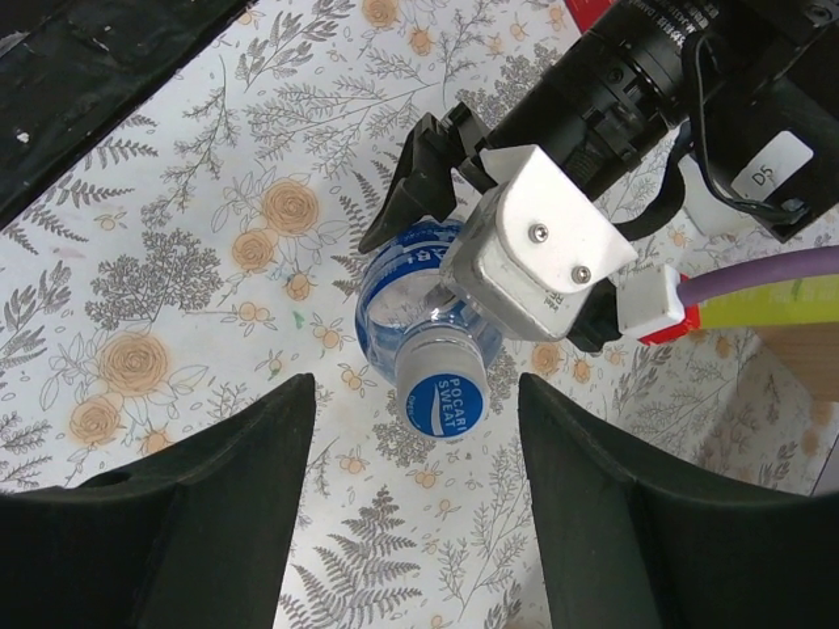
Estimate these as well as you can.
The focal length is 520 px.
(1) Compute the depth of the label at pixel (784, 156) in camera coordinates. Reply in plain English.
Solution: The range from the camera to the label at pixel (784, 156) is 174 mm.
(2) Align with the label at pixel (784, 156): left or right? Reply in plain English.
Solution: Horizontally, the label at pixel (784, 156) is offset from the gripper to the right.
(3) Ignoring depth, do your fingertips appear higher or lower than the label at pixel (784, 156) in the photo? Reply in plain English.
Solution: In the photo, the fingertips appear lower than the label at pixel (784, 156).
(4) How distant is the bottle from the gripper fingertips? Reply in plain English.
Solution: The distance from the fingertips to the bottle is 27 mm.
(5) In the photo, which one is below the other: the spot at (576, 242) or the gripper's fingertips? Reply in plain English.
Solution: In the photo, the gripper's fingertips are below the spot at (576, 242).
